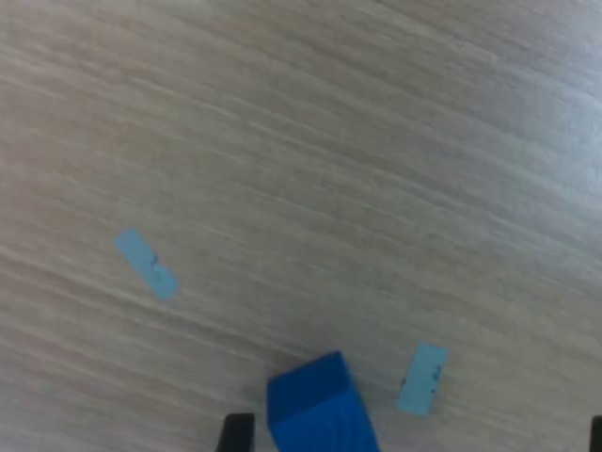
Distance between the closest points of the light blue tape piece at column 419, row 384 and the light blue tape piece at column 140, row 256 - 3.0in
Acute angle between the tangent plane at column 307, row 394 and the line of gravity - 3°
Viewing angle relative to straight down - 12°
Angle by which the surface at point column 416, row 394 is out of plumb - 90°
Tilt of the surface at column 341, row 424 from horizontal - 8°
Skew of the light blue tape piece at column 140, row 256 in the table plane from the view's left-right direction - 55°
